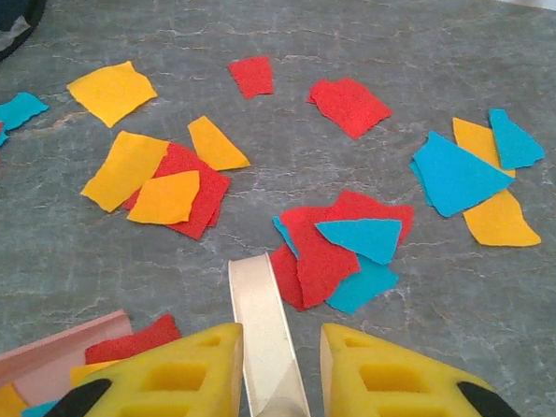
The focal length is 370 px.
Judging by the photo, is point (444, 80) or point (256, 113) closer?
point (256, 113)

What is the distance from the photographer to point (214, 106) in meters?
0.333

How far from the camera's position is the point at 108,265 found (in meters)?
0.267

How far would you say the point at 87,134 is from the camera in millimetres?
315

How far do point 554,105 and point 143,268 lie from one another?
410 mm

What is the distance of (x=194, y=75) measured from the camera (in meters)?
0.348

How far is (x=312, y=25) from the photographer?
38.6 centimetres

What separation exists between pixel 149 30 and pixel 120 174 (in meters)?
0.172

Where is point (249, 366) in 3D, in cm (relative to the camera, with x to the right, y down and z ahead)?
(-1.2, 6.6, 15.2)

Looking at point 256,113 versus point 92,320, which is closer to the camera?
point 92,320

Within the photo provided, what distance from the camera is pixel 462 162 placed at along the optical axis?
0.316 m

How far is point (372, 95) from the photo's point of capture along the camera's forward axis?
34.6 cm

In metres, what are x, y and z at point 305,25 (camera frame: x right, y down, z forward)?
(0.029, -0.195, 0.385)

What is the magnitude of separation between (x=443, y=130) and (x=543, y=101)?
0.118 m

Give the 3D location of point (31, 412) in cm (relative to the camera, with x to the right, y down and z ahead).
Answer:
(-14.7, 12.1, 21.9)

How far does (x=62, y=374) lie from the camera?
23.2 cm

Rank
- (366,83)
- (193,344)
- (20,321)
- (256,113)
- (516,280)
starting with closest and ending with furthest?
(193,344) → (20,321) → (516,280) → (256,113) → (366,83)

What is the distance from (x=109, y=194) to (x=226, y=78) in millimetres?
154

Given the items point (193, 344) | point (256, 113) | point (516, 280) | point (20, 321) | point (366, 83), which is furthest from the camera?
point (366, 83)

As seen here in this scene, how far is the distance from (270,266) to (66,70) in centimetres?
30.2

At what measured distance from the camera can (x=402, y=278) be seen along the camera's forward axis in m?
0.272

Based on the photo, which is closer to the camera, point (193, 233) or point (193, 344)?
point (193, 344)

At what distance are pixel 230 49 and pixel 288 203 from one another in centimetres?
18.1
